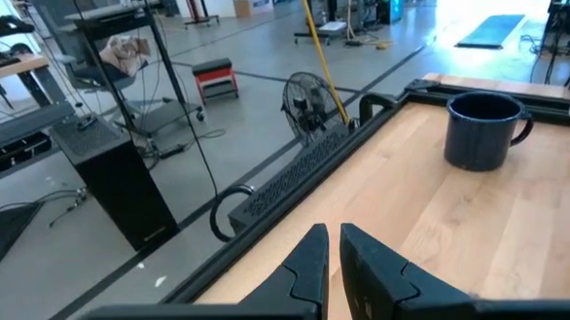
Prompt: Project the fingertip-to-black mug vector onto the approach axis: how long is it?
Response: 35.0 centimeters

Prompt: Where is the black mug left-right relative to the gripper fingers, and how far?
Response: right: 23.0 centimeters

